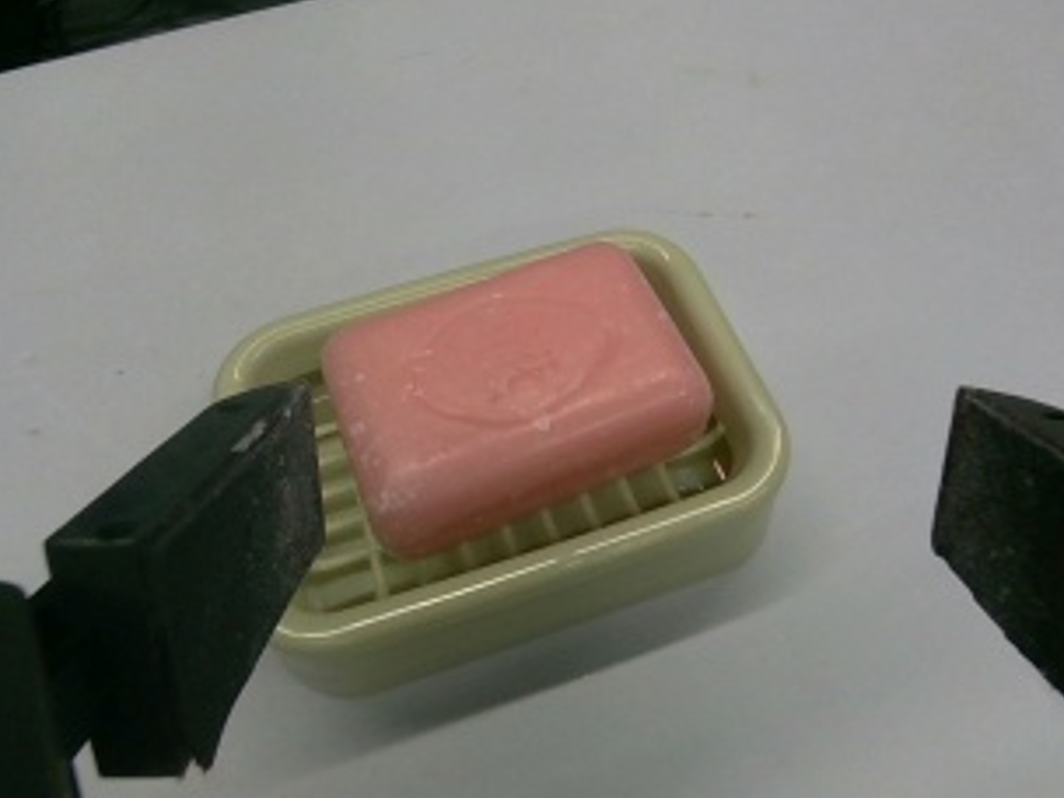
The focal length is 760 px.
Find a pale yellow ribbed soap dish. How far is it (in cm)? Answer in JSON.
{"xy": [750, 484], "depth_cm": 16.0}
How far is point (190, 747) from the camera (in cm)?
6.6
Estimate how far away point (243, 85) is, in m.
0.29
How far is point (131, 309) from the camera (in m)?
0.23
